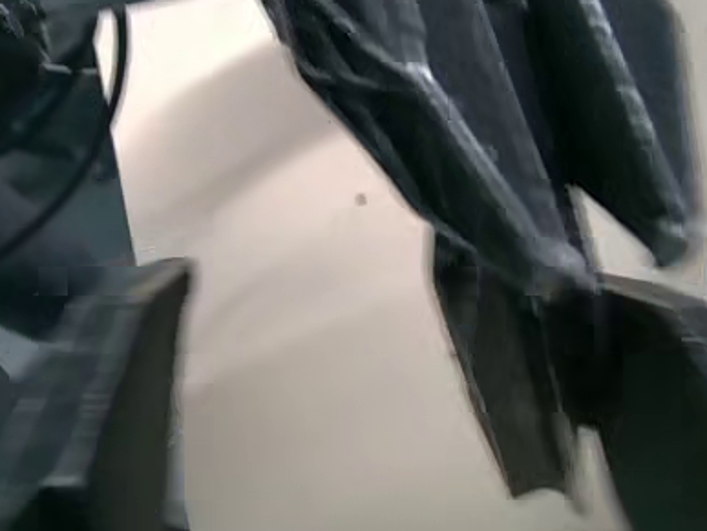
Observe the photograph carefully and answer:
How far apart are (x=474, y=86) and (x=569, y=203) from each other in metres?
0.016

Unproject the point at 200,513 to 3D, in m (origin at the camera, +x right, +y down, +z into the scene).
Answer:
(-0.056, 0.091, 0.270)

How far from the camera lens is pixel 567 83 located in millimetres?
72

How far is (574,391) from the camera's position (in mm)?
92

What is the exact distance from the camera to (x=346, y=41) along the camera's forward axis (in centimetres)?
7.2

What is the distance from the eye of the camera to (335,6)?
0.244 feet

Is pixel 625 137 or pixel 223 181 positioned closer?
pixel 625 137

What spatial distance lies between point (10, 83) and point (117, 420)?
0.760ft

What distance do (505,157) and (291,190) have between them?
0.251 m

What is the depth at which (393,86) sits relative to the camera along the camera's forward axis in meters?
0.068

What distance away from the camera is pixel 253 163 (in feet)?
1.084

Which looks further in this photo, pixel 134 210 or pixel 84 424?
pixel 134 210

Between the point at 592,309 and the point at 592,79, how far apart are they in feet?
0.100

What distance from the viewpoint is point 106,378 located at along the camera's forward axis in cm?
6.9

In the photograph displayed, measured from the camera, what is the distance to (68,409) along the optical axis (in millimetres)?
67

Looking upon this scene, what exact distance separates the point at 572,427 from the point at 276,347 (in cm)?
19.8

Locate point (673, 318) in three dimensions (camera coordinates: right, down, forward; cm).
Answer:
(3.4, 0.6, 7.8)

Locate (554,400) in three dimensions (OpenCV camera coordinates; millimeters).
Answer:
(25, 17, 92)

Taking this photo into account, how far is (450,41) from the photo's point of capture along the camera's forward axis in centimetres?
6.9

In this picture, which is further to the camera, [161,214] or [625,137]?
[161,214]
